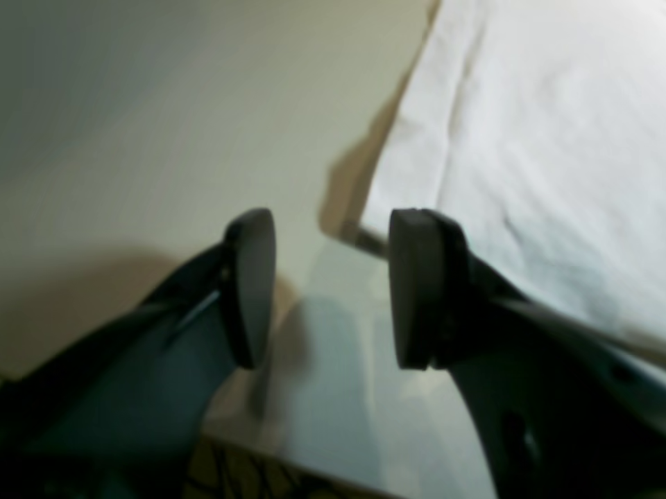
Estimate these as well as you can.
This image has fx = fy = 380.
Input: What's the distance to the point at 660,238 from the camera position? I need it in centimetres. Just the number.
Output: 19.0
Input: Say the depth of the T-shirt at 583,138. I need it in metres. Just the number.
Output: 0.235
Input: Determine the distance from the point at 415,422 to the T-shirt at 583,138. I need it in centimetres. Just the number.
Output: 21.6
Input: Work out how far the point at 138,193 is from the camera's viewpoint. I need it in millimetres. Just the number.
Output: 161
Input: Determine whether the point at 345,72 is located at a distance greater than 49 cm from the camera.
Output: no
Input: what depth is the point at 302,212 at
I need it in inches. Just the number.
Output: 6.6
